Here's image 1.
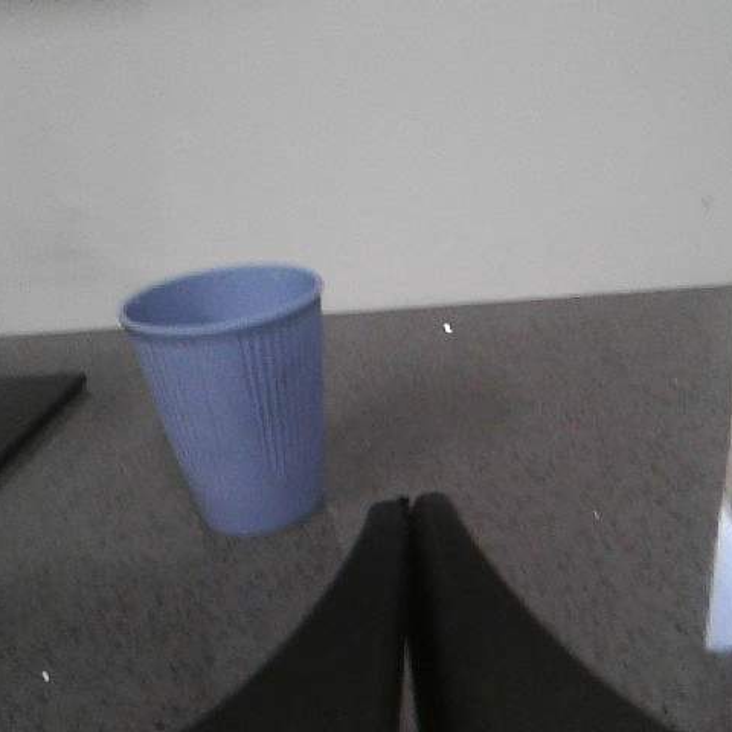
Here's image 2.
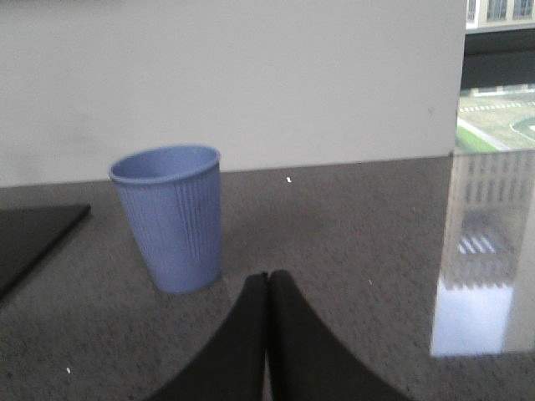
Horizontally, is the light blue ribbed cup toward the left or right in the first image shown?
left
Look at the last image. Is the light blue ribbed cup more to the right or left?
left
